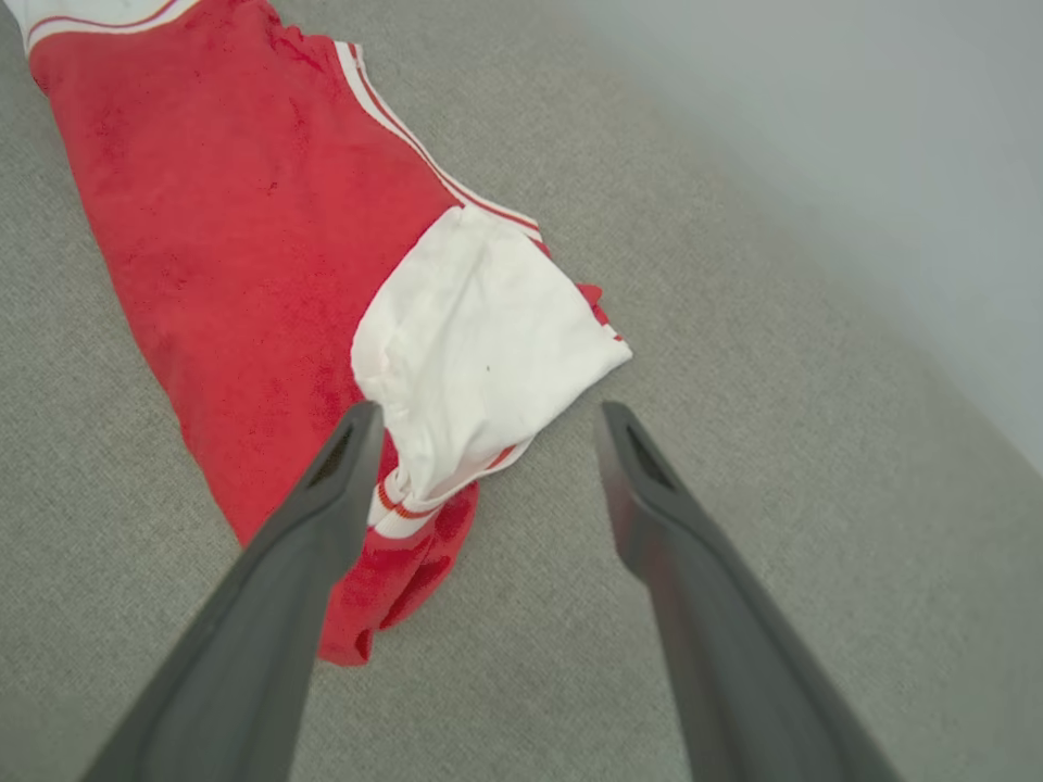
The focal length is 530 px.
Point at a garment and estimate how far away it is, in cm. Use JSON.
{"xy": [321, 269], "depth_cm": 21.9}
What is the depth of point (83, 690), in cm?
20.2
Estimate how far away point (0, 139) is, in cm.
24.3
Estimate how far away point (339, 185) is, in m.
0.236
